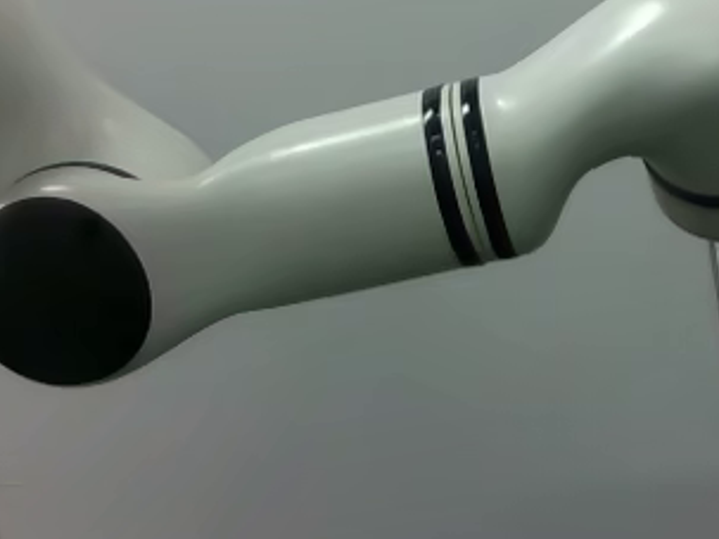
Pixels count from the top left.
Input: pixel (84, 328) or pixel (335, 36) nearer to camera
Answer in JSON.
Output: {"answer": "pixel (84, 328)"}
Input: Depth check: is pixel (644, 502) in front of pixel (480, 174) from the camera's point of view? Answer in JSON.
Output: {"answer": false}
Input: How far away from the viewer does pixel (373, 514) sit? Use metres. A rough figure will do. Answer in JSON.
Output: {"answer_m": 0.76}
